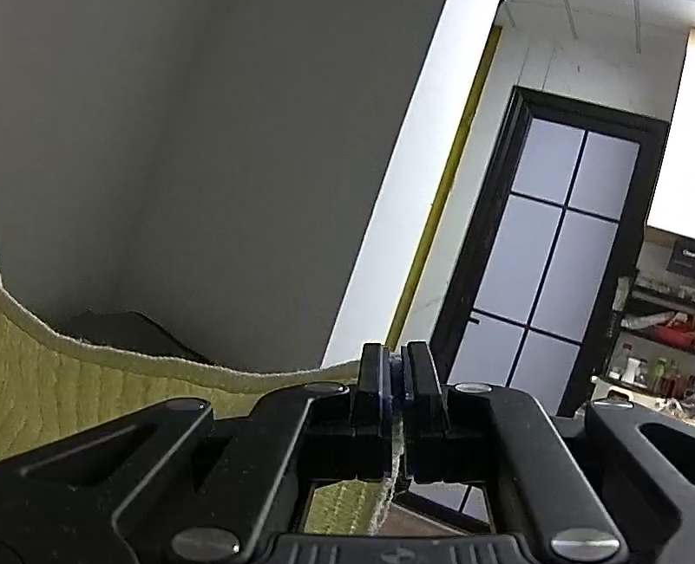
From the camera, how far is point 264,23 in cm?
119.1

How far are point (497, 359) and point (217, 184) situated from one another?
184.6cm

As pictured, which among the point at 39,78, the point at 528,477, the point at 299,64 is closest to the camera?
the point at 528,477

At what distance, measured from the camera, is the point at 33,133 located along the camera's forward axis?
0.983 metres

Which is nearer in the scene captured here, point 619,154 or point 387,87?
point 387,87

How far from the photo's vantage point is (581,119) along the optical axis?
8.680 feet

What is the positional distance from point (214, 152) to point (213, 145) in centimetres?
1.5

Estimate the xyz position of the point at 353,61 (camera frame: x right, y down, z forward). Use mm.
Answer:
(8, -393, 1104)

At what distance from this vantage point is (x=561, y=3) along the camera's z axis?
93.44 inches

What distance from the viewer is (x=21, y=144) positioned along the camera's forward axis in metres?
0.970

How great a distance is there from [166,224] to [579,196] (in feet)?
6.443

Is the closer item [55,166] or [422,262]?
[55,166]

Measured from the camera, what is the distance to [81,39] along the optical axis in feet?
3.271

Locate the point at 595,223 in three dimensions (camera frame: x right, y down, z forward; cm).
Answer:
(105.4, -23.8, 259.6)

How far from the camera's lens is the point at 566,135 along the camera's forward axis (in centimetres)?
268.2

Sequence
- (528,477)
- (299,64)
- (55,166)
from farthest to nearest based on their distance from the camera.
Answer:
(299,64)
(55,166)
(528,477)

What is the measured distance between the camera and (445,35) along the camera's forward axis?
42.94 inches

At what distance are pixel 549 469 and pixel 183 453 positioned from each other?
0.048m

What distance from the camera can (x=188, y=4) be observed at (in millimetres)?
1170

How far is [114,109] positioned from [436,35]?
0.603m

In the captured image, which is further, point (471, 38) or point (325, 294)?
point (471, 38)

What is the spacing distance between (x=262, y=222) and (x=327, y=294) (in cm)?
18.6

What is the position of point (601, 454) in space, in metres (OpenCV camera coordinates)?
(0.035, 0.025, 0.083)
